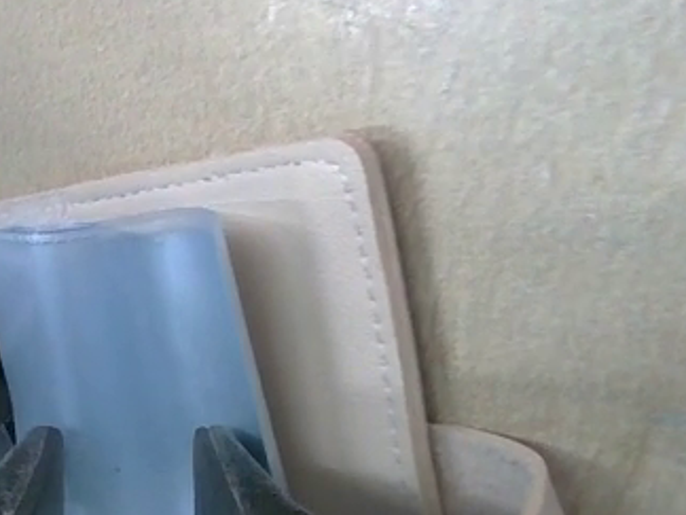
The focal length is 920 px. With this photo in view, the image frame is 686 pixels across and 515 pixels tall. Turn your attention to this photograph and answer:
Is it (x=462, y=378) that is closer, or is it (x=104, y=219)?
(x=462, y=378)

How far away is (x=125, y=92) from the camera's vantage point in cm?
14.5

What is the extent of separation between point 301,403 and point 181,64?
0.053 m

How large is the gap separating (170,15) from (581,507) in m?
0.088

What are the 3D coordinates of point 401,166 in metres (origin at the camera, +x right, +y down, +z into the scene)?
(0.007, -0.011, 0.124)

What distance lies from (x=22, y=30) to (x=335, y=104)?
63 millimetres

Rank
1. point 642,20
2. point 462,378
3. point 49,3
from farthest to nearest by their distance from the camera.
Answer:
point 49,3 → point 462,378 → point 642,20

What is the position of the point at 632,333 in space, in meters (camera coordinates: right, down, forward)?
(0.032, 0.009, 0.114)

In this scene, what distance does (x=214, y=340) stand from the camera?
13.5 centimetres

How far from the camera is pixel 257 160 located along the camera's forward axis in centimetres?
13.3

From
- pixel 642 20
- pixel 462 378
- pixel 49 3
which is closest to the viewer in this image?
pixel 642 20

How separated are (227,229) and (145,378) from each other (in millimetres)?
28

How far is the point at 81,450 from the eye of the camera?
0.496 feet

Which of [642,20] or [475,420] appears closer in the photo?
[642,20]

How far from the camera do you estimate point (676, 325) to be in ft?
0.365

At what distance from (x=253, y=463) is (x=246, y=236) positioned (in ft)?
0.109

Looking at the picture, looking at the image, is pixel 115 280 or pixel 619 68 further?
pixel 115 280

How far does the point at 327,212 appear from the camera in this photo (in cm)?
12.7

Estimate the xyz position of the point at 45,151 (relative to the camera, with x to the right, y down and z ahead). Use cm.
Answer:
(-5.2, -1.9, 15.9)

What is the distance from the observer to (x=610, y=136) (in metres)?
0.110

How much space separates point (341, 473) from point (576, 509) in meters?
0.032

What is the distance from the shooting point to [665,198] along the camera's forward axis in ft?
0.356

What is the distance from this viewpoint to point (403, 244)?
0.414 feet
